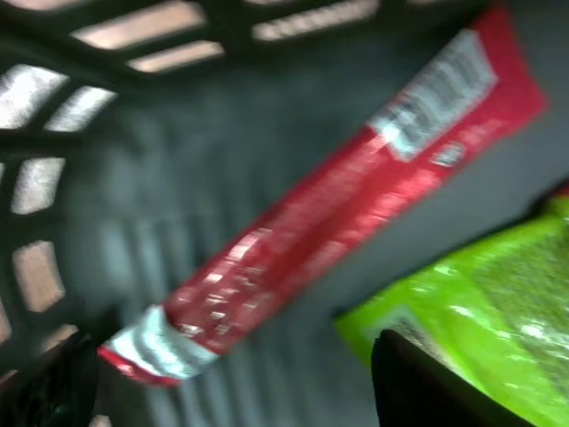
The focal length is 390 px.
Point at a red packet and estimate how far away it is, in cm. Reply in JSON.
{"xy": [471, 99], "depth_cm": 10.1}
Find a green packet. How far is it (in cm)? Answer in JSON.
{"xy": [505, 308], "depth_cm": 11.2}
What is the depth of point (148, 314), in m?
0.123
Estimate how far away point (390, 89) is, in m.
0.112
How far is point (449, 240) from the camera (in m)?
0.120
